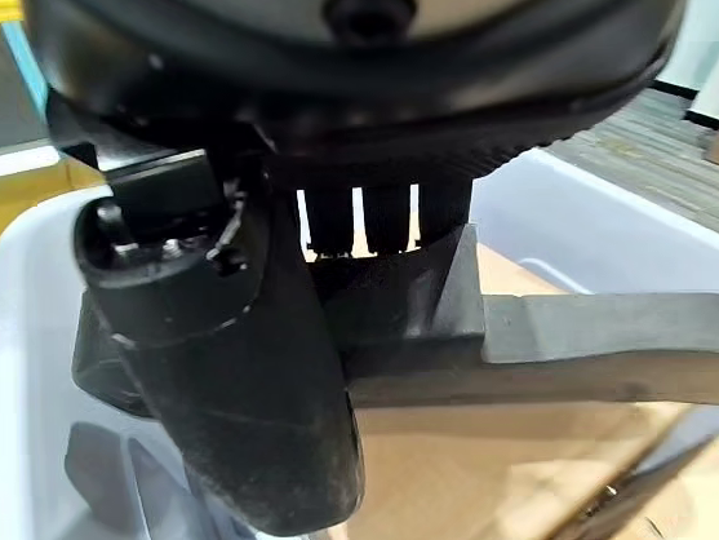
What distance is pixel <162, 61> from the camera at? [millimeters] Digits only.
49

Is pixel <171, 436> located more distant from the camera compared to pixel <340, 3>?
Yes.

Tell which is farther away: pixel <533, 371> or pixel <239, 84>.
pixel <533, 371>

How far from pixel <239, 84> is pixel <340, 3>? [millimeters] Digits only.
16

